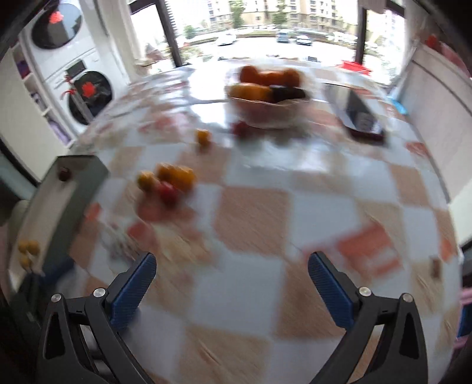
### Tell me the width of the small red tomato @ (168, 192) in the real world. Use a full sentence.
The small red tomato @ (168, 192) is roughly 2.3 cm across.

### So how far away from us is the small red tomato @ (168, 192) in this picture? Use a full sentence.
Judging by eye, the small red tomato @ (168, 192) is 16.5 cm from the camera.

